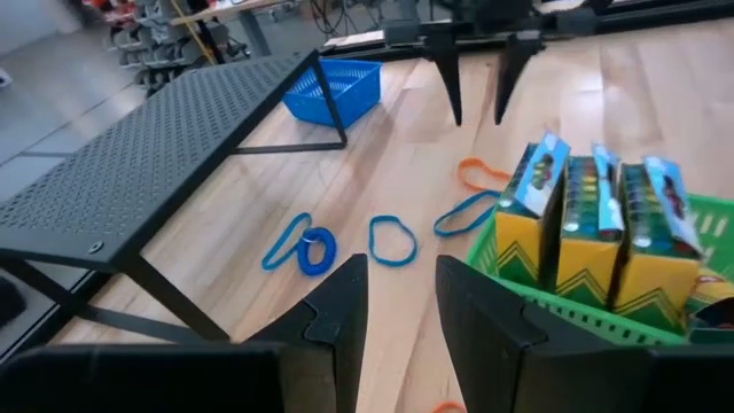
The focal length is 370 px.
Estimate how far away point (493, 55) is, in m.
0.600
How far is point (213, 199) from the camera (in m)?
0.519
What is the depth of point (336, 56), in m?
0.747
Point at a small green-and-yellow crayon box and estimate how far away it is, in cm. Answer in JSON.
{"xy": [592, 225], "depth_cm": 19.6}
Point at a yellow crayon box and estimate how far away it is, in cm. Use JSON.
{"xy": [661, 262], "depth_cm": 17.6}
